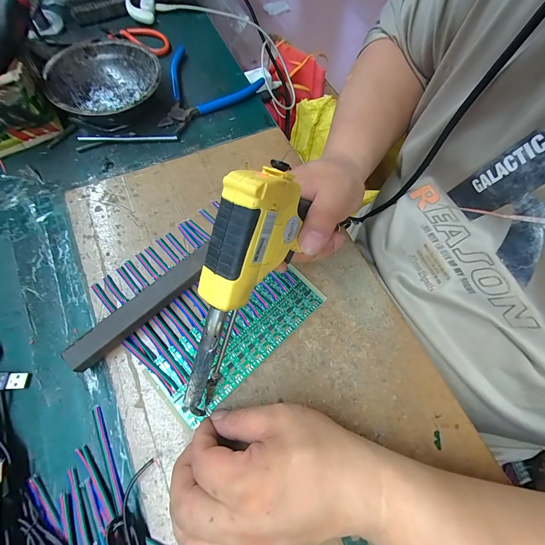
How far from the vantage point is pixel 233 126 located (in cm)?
34.9

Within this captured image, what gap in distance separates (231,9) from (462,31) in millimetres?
457

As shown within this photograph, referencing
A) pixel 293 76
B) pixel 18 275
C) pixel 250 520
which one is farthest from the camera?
pixel 293 76

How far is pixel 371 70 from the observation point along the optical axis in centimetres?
30.2

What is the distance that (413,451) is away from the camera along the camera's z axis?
223 millimetres

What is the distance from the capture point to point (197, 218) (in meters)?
0.295

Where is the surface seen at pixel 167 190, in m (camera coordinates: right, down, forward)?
(-0.117, -0.092, 0.306)

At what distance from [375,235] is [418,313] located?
96 millimetres

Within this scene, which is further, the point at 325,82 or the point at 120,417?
the point at 325,82

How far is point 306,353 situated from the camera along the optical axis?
249 millimetres

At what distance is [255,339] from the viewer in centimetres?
24.9

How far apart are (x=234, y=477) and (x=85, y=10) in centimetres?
60.3

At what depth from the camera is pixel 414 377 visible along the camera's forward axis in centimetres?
24.5

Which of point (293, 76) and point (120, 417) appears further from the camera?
point (293, 76)

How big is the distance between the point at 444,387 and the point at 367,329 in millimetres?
81

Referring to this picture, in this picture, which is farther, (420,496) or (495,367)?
(495,367)

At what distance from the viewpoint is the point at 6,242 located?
27.5cm

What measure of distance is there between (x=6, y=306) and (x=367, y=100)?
40.5 cm

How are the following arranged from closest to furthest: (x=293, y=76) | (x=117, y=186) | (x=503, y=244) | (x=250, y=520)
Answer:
(x=250, y=520) → (x=503, y=244) → (x=117, y=186) → (x=293, y=76)

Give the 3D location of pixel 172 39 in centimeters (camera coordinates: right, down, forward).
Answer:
(-14.6, -34.0, 40.0)

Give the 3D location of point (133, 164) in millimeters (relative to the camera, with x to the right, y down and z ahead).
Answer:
(-162, -126, 319)

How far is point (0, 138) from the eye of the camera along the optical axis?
29.5 cm

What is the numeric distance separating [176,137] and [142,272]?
17.7 centimetres
